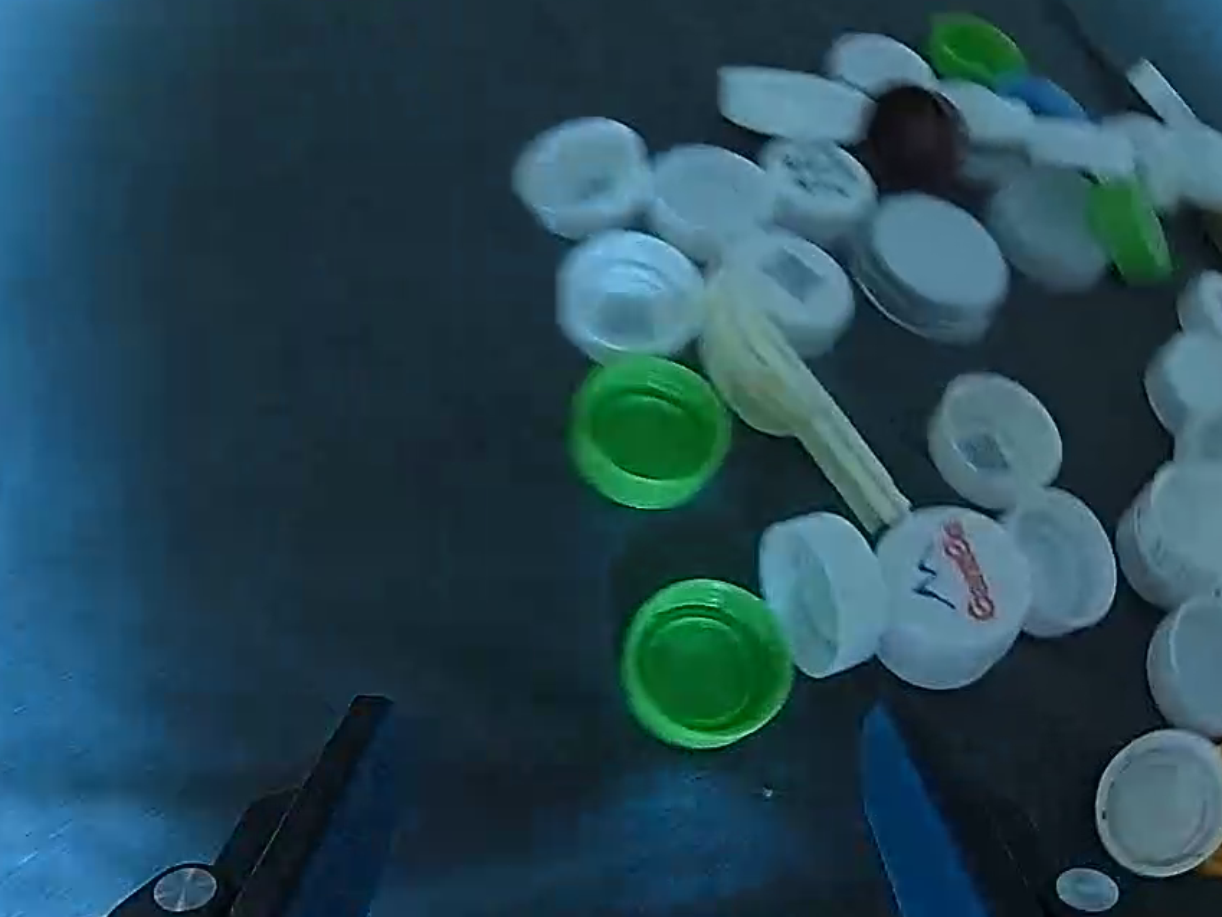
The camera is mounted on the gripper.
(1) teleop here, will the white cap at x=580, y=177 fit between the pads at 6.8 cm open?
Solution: Yep.
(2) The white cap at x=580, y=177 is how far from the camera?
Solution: Around 7.1 in.
